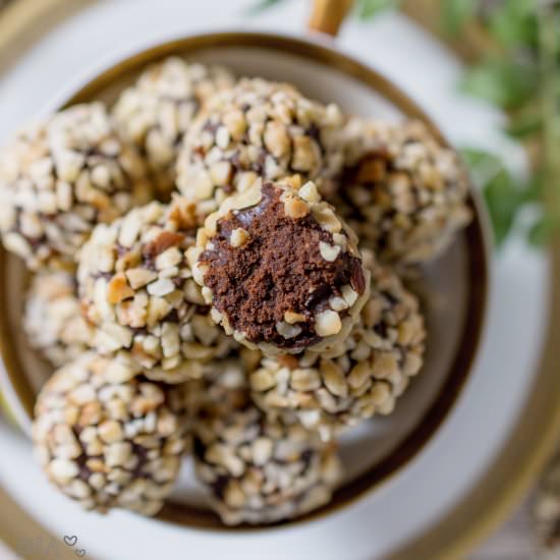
How far away from the viewer does the chocolate truffle at x=349, y=365 sit? It's roughly 21.7 cm from the lens.
How far away from the viewer does point x=418, y=79 sit? It's roughly 30.2 cm from the lens.
How far away from the viewer does point x=16, y=318 sit? It's roughly 25.5 cm from the lens.
How far away from the viewer does point x=310, y=244 sit? It's roughly 18.9 cm from the lens.
